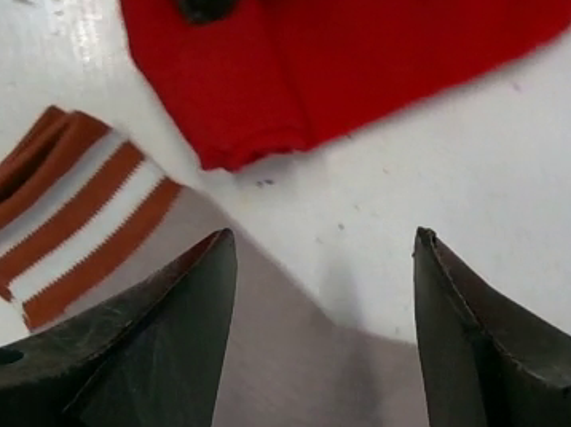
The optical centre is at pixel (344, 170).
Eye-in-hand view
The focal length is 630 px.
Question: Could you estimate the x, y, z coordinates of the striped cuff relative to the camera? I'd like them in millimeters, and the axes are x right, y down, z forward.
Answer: -96, 10, 223

